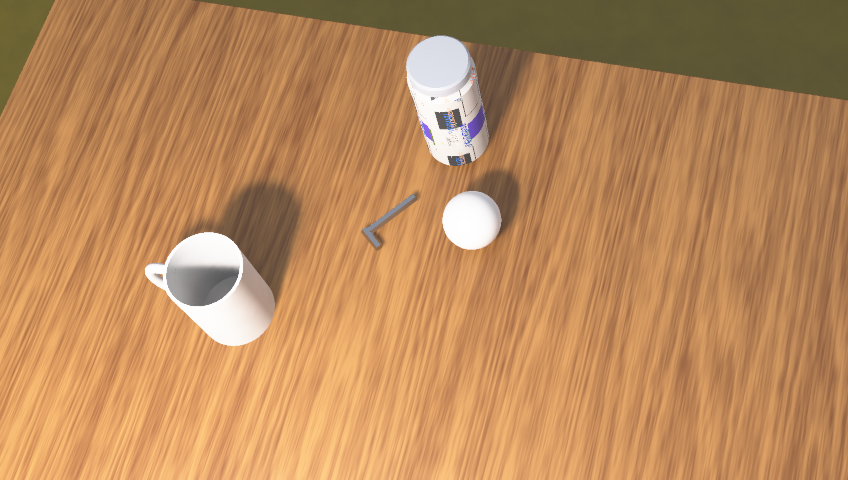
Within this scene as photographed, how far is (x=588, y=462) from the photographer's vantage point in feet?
3.215

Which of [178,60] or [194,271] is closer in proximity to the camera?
[194,271]

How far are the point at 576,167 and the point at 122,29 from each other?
548 millimetres

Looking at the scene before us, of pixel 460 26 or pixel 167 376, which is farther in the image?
pixel 460 26

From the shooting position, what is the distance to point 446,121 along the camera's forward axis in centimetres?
103.0

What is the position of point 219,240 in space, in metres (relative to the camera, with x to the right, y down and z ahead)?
(-0.190, 0.000, 1.019)

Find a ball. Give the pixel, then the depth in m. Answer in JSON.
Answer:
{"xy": [471, 220], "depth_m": 1.033}

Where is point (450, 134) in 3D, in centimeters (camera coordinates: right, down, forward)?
(2.5, -10.1, 105.3)

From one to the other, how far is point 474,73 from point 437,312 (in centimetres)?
23.1

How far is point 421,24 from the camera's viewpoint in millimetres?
2082

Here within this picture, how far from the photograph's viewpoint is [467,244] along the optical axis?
1.046 meters

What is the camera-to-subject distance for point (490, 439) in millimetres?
1002

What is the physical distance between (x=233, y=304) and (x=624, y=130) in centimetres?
42.5

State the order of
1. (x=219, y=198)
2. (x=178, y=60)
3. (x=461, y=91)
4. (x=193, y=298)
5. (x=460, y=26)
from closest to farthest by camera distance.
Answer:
(x=461, y=91), (x=193, y=298), (x=219, y=198), (x=178, y=60), (x=460, y=26)

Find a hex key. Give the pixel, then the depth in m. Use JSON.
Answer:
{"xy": [384, 220], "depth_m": 1.099}

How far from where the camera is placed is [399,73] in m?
1.174

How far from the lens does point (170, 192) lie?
115.9 centimetres

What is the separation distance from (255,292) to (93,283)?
0.683 feet

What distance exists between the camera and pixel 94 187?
1.176 m
